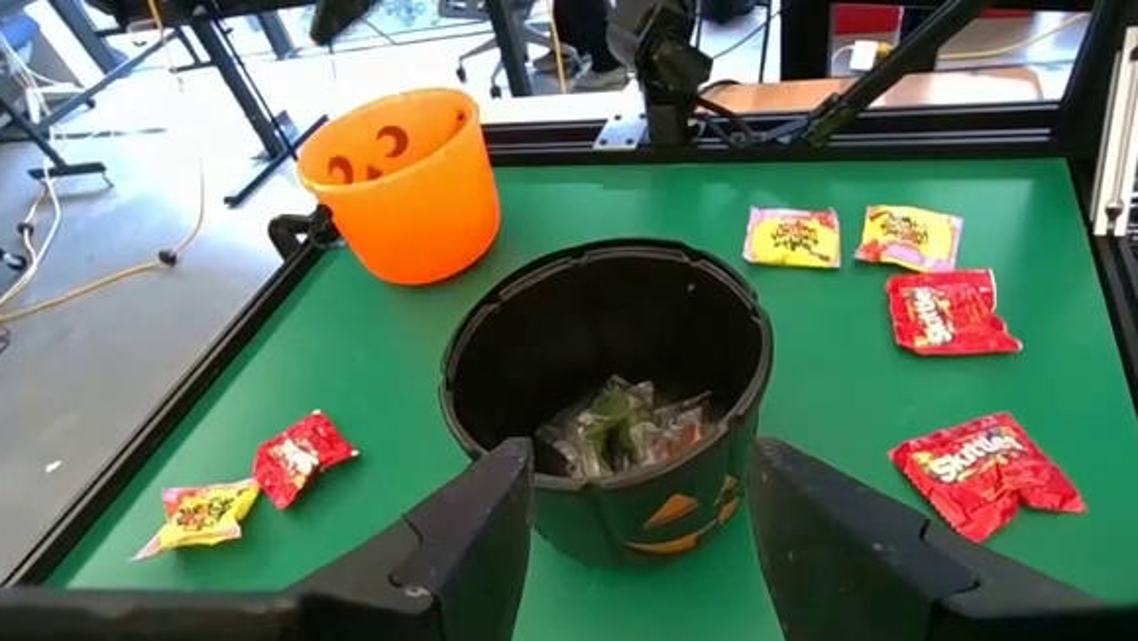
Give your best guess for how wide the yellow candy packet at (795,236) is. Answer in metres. For the yellow candy packet at (795,236), the width is 0.074 metres.
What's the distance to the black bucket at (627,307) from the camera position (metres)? The distance between the lens and the black bucket at (627,307) is 0.419 metres.
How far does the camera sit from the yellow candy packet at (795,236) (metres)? Looking through the camera, the yellow candy packet at (795,236) is about 0.546 metres away.
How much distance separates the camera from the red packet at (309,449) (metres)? The depth of the red packet at (309,449) is 0.500 metres.
